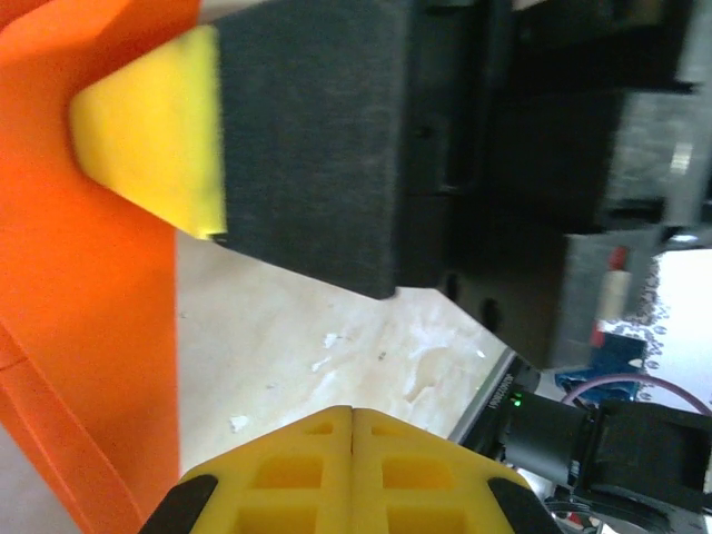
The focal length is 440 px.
Is there a black block in view?
=> yes
